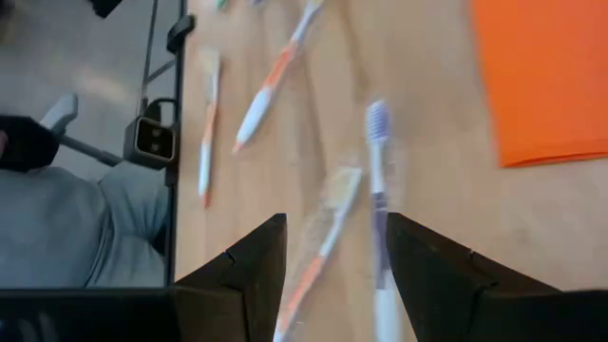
Current distance from fingertips to the orange accent at <288, 52>?
(A) 35.1 cm
(B) 22.9 cm
B
Hand frame: the toothbrush at <258, 108>'s up/down offset from the tool axis?
Up: 1.0 cm
Is the toothbrush at <258, 108> still farther away than 30 cm along the line the tool tip is pointing?
(A) Yes
(B) No
B
Does reaching the toothbrush at <258, 108> mean moving the hand left or right?
(A) right
(B) left
B
